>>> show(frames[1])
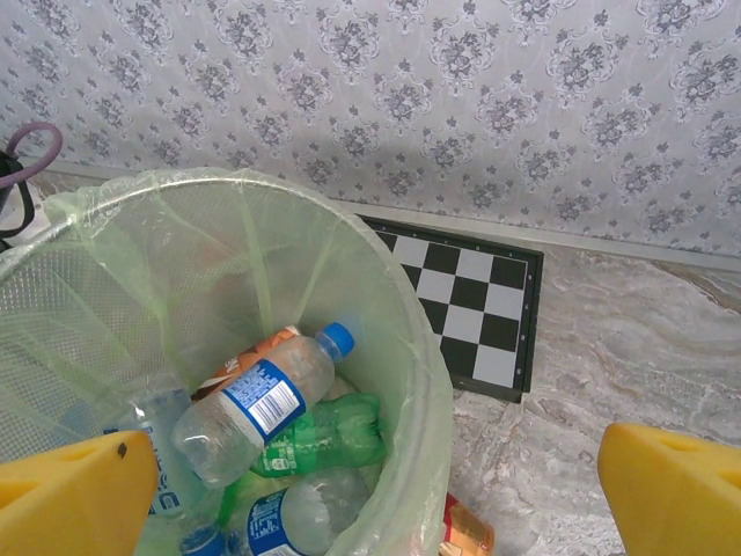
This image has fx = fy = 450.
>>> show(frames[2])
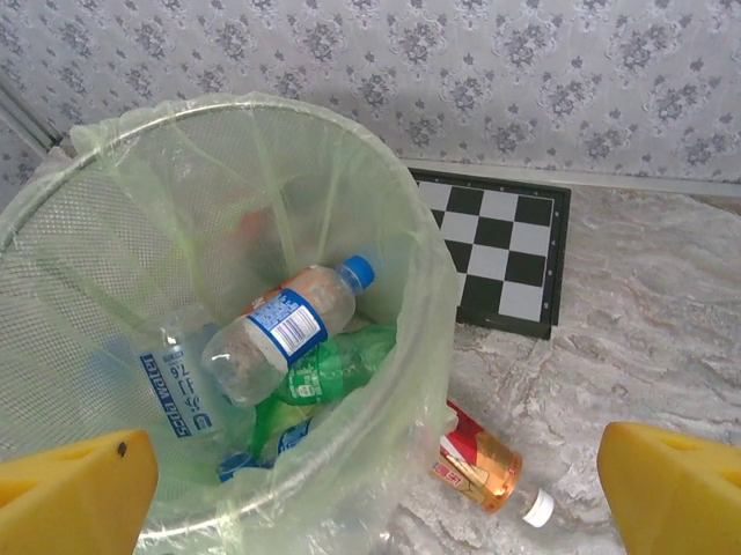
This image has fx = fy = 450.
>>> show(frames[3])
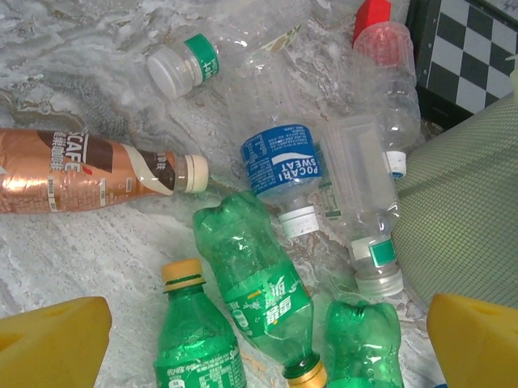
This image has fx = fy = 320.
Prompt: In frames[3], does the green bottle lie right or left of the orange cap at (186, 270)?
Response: right

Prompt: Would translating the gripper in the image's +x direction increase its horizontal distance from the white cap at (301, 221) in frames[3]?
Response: No.

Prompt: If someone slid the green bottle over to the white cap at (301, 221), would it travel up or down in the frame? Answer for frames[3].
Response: up

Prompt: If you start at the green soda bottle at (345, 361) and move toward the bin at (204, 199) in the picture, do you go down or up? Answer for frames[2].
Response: up

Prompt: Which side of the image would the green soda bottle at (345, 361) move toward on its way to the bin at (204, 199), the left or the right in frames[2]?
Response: left

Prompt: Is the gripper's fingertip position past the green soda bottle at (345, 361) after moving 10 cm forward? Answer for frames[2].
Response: No.

